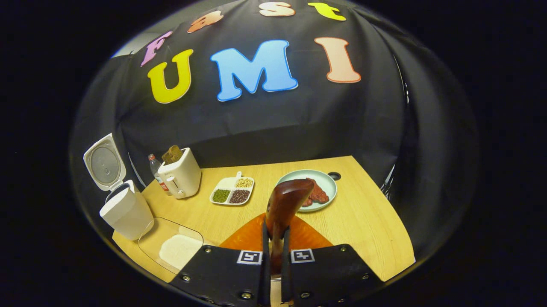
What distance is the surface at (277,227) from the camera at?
It's roughly 3.6 inches from the lens.
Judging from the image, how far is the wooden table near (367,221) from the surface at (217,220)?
They're about 17.4 inches apart.
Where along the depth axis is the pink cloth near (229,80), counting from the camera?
I can't tell, because I don't see any pink cloth.
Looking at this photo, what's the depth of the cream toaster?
Roughly 16.8 inches from the viewpoint.
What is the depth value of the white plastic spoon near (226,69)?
I'd need a view that shows the white plastic spoon, and this one doesn't.
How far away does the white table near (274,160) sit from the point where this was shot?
This image doesn't seem to have a white table in it.
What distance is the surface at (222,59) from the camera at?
Around 16.9 inches.
